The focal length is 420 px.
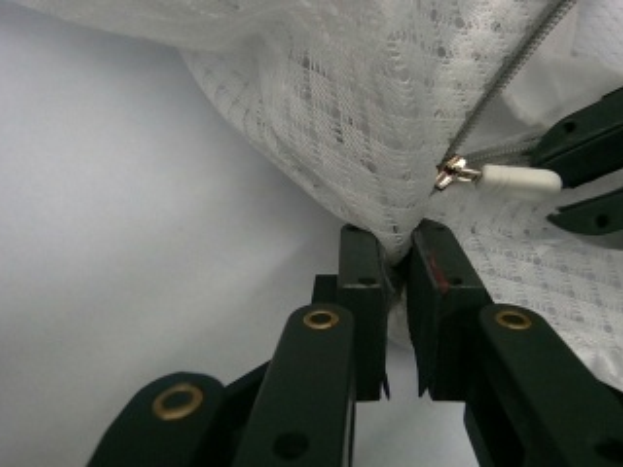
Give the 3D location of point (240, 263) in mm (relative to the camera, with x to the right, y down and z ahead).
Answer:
(-20, 9, 123)

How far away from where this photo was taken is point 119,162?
0.436 feet

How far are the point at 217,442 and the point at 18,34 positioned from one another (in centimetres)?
15.5

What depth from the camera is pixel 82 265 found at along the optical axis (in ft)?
0.40

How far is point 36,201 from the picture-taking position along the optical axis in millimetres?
128

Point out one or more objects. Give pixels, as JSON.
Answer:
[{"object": "mesh", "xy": [357, 107]}]

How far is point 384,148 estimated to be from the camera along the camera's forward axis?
85mm

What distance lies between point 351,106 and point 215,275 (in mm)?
61

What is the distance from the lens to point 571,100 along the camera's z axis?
0.15m

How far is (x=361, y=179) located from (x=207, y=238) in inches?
2.29

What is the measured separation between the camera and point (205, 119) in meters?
0.14

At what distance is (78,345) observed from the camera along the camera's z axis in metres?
0.12

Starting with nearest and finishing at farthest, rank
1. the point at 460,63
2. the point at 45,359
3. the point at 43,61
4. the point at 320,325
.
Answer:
the point at 320,325 < the point at 460,63 < the point at 45,359 < the point at 43,61

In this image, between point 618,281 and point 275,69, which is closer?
point 275,69

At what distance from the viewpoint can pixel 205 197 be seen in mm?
130

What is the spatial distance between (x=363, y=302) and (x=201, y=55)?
8.8cm

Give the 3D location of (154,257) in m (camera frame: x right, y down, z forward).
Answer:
(-0.044, 0.007, 0.123)

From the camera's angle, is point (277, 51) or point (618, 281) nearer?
point (277, 51)
